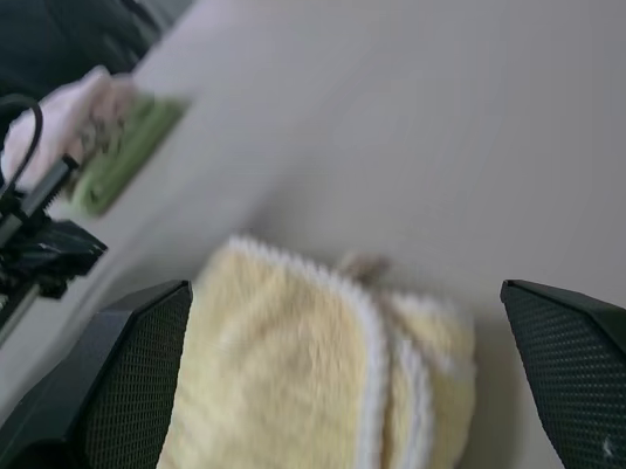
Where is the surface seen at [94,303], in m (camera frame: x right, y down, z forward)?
(-0.177, 0.056, 0.365)

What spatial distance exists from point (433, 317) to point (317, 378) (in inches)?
2.10

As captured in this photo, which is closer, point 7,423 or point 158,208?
point 7,423

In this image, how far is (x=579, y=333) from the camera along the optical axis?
76 millimetres

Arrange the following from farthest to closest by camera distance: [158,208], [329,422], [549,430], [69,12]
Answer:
[69,12] > [158,208] > [329,422] > [549,430]

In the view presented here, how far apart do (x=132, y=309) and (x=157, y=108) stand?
482 mm

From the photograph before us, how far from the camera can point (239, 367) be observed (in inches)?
8.47

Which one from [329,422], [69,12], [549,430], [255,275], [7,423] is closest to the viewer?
[7,423]

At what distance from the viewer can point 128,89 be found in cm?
49.9

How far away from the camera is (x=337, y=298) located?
205 mm

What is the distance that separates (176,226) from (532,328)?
12.44 inches

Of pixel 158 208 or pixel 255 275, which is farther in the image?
pixel 158 208

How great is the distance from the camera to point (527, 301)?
9.4cm

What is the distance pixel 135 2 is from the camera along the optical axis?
0.953 meters

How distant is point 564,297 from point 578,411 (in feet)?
0.065

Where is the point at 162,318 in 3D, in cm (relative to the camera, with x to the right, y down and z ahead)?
(-2.7, 1.5, 8.3)

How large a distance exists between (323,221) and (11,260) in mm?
190

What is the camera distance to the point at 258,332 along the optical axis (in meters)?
0.221

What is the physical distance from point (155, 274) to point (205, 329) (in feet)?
0.383

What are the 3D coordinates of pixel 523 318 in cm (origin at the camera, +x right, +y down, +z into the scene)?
(4.3, 1.7, 9.5)

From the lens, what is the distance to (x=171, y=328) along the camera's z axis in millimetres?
89

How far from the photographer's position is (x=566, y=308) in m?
0.080

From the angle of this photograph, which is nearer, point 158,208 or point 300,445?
point 300,445
